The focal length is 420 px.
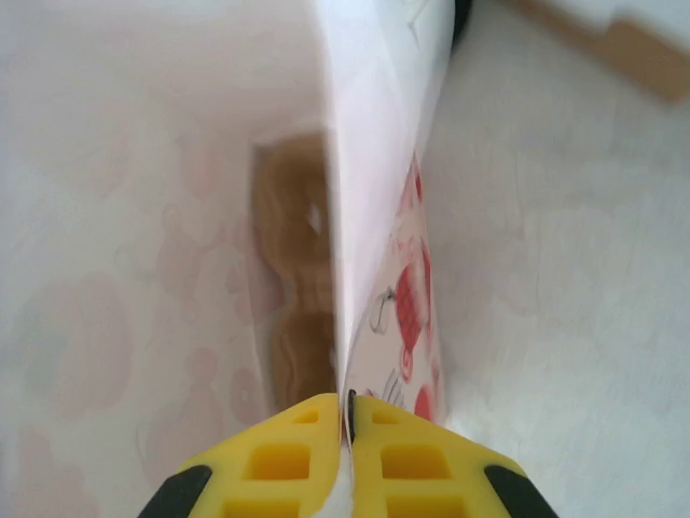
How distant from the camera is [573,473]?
28.2 centimetres

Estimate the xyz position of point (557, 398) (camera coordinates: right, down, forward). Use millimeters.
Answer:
(148, 94, 286)

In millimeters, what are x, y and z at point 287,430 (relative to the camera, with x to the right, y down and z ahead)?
(-9, 30, 74)

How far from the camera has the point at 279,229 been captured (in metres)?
0.223

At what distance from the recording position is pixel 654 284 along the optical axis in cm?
27.2

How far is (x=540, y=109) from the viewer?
29.3 cm

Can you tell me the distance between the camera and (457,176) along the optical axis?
0.307 m

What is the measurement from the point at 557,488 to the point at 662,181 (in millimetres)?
215

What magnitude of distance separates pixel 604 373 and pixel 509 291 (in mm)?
80

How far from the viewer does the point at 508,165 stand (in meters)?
0.298

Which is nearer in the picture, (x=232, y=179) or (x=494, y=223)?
(x=232, y=179)

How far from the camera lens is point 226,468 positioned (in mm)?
62

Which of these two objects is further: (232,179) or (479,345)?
(479,345)

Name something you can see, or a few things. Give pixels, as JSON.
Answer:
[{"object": "bag wall", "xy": [372, 162]}]

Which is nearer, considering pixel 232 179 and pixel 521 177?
pixel 232 179

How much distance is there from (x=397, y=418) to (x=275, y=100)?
0.172m

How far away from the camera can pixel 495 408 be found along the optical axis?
0.972 feet

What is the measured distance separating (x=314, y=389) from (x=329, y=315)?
0.040 m
